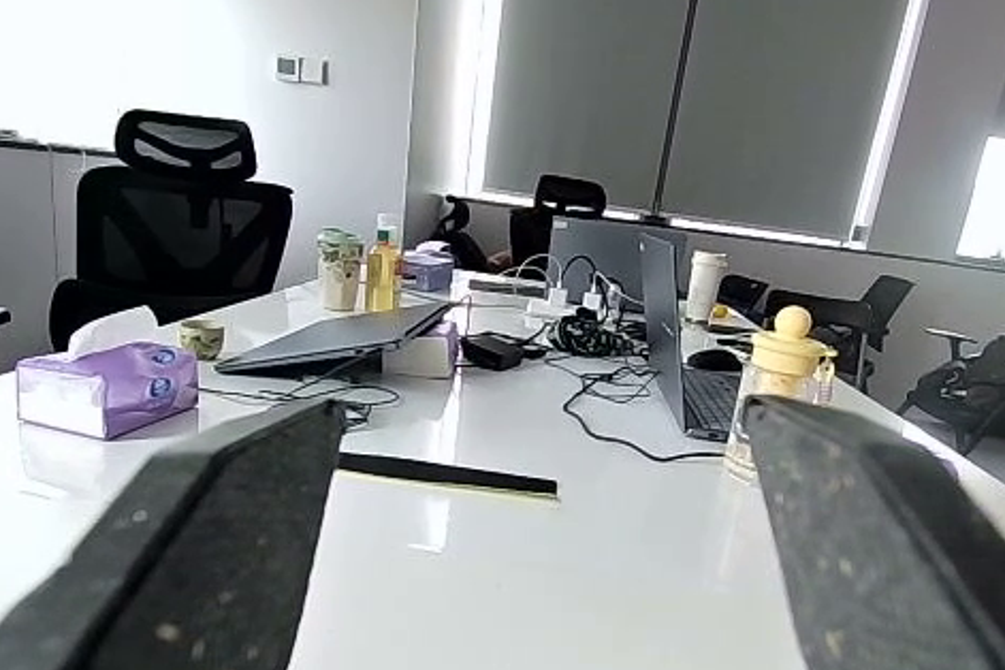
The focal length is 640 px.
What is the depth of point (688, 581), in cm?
48.1
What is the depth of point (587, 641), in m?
0.402
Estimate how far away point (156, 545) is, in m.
0.062
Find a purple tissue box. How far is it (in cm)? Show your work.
Pixel: (105, 393)
Endpoints: (102, 351), (114, 436)
Span in the image = √((114 − 102)² + (436 − 351)²) = 86 px
Real span ≈ 8.0 cm
Depth = focal length × real span ÷ span in the image = 640 × 8.0 ÷ 86 = 59.5 cm
